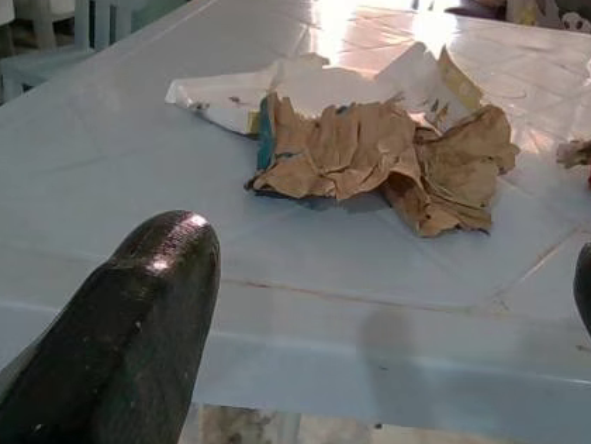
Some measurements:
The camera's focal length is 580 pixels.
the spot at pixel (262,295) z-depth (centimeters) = 25
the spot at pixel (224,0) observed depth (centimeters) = 80
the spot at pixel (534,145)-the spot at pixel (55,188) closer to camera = spot at pixel (55,188)
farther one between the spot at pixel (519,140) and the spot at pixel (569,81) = spot at pixel (569,81)
